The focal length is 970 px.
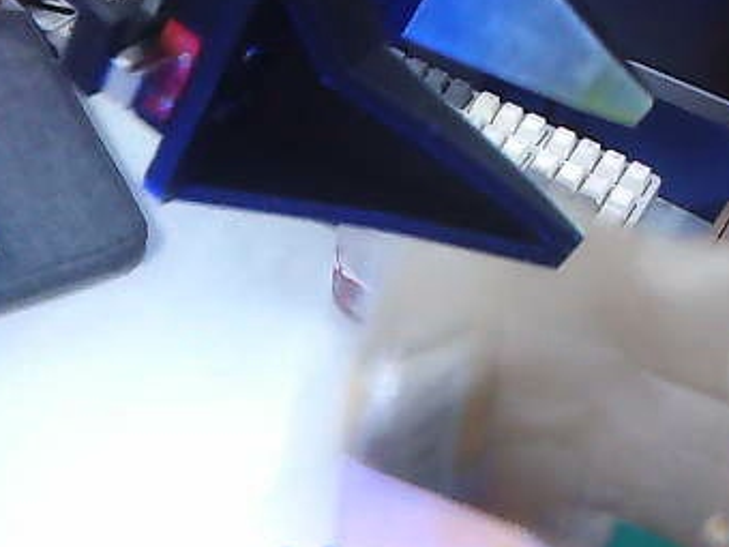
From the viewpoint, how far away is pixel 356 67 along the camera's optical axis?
0.614 ft

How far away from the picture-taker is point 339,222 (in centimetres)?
19.9

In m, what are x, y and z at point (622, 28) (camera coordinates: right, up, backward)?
(0.144, 0.136, -0.532)

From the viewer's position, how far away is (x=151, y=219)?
0.657 m

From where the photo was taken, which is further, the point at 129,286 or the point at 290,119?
the point at 129,286

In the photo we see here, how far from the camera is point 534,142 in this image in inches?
26.84

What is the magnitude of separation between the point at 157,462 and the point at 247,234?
0.589 feet

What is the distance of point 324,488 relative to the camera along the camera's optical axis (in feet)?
1.769

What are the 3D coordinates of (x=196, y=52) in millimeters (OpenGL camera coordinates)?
(-30, 40, -174)

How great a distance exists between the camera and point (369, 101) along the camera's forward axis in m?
0.193

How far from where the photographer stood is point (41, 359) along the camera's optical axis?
570mm

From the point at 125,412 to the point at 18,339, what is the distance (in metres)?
0.081

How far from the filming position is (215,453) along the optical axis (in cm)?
54.3

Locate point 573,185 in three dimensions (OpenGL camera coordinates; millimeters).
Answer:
(143, 60, -659)

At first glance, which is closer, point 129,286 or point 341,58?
point 341,58

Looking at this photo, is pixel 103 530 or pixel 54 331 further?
pixel 54 331

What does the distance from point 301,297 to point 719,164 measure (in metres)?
0.321

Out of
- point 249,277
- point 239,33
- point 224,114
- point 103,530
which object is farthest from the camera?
point 249,277

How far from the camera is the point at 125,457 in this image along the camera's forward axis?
53.5 centimetres

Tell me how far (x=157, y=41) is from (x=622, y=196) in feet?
1.721

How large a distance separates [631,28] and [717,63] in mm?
50

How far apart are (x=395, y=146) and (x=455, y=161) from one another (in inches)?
0.50

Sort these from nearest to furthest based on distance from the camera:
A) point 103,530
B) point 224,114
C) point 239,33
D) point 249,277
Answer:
point 239,33 → point 224,114 → point 103,530 → point 249,277
